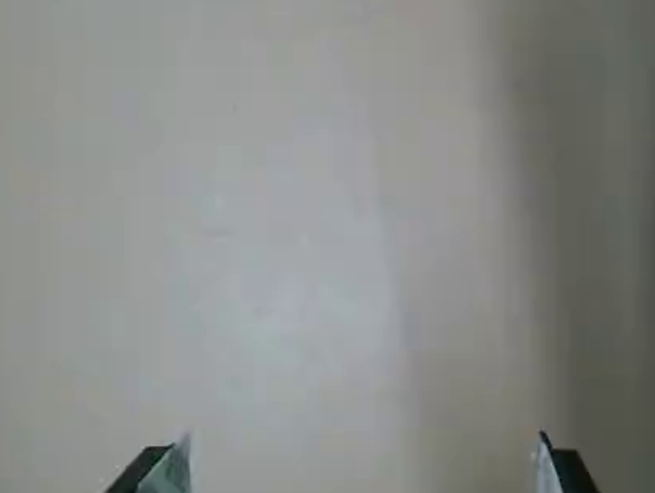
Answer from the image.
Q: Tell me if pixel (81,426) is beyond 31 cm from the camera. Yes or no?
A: Yes.
